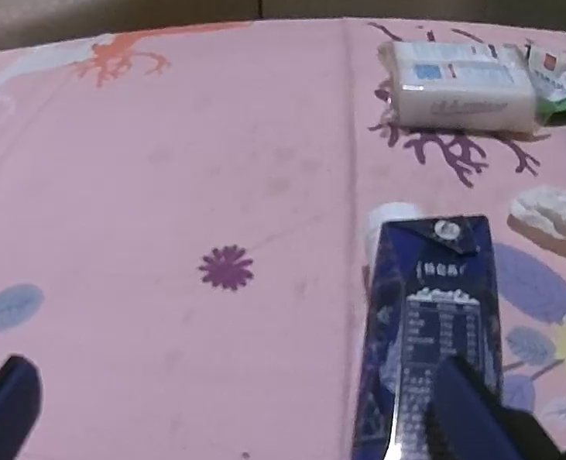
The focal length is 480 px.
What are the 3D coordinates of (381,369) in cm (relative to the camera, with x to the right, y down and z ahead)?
(3.0, 4.2, 13.9)

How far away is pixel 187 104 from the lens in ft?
1.072

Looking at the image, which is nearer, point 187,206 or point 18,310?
point 18,310

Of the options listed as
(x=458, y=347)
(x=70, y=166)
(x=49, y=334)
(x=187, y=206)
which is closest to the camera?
(x=458, y=347)

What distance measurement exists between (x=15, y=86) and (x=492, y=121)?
0.395 meters

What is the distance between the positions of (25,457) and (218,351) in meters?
0.096

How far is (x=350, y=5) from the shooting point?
60.2 cm

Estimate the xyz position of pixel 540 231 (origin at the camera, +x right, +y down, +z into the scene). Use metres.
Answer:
(0.142, 0.000, 0.235)

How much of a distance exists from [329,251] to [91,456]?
0.142 meters

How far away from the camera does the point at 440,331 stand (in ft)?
0.467

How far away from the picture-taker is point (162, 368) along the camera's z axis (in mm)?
191

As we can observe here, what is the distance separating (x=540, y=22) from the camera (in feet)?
2.311

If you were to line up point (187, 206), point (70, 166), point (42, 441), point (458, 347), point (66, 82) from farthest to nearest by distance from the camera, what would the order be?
point (66, 82) > point (70, 166) > point (187, 206) > point (42, 441) > point (458, 347)

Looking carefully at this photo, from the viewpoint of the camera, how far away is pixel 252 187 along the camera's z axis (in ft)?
0.864

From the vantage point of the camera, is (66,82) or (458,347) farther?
(66,82)

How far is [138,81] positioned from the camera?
0.357 meters

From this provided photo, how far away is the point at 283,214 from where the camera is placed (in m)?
0.248

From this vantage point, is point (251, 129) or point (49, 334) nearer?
point (49, 334)

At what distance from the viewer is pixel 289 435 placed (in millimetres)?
171

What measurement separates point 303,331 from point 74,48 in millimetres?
383

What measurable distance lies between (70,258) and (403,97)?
214 mm

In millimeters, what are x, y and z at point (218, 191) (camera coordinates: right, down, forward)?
(-35, -21, 262)

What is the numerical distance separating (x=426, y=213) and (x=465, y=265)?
0.092 m
